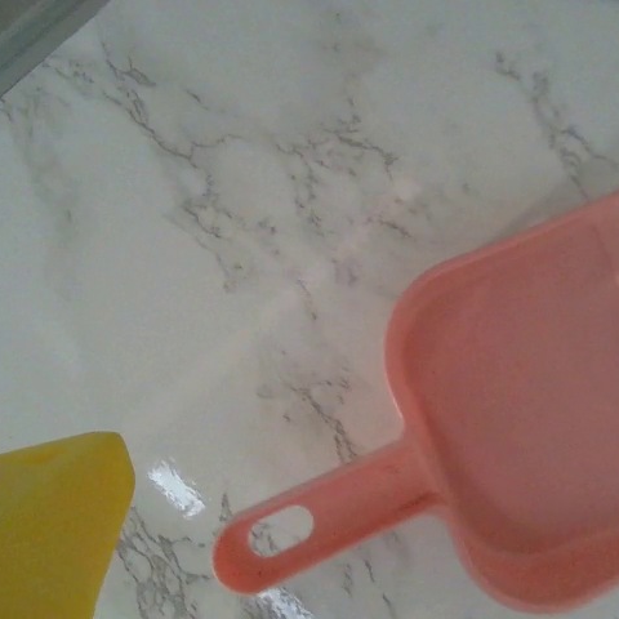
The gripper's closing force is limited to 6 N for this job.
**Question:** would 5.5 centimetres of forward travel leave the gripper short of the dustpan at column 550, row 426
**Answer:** yes

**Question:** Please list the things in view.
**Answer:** Pink dustpan, yellow object, grey edge, marble-patterned surface.

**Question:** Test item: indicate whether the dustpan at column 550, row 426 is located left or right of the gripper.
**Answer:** right

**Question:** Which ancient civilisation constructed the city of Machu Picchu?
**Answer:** Machu Picchu was constructed by the Inca civilisation.

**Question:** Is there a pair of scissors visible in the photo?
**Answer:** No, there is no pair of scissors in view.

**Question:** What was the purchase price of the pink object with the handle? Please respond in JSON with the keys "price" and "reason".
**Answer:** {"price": null, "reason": "The price cannot be determined from the photo."}

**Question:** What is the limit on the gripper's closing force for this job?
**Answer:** The gripper's closing force is limited to 6 N.

